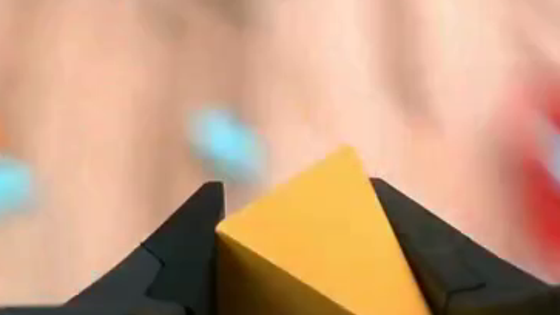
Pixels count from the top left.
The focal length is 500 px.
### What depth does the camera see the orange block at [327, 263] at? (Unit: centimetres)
Approximately 7.6 centimetres.

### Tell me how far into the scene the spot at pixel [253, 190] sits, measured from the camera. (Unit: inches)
Approximately 13.6 inches.

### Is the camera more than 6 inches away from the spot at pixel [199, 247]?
Nope.

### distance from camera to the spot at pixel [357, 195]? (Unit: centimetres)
Approximately 9.1 centimetres.

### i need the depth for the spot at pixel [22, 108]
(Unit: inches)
Approximately 13.9 inches.

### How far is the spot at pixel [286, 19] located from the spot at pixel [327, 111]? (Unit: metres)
Approximately 0.087 metres.

